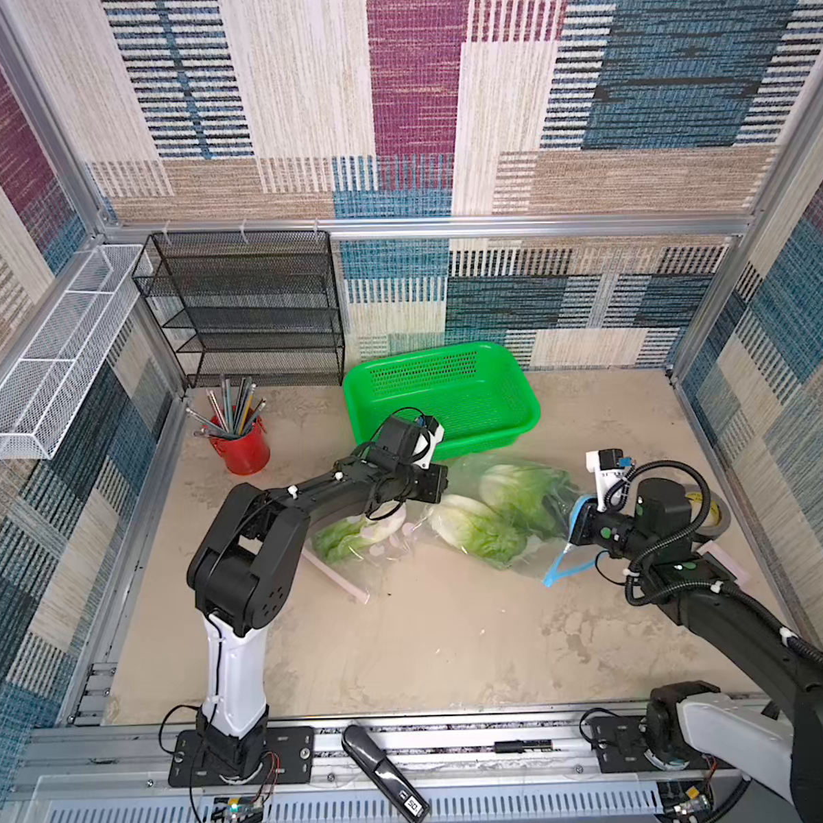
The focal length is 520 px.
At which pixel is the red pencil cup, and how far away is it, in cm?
(247, 454), 106.0 cm
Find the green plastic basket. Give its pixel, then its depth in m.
(474, 394), 1.190 m
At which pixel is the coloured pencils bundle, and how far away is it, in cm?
(242, 416), 102.3 cm
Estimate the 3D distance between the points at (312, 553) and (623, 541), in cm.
49.5
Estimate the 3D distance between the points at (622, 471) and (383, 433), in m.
0.357
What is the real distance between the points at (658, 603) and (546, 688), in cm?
27.2
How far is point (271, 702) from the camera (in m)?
0.797
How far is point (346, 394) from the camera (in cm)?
108.5
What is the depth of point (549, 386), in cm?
121.3
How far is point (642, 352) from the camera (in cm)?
123.6
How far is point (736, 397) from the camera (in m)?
1.057
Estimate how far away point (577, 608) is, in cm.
88.3
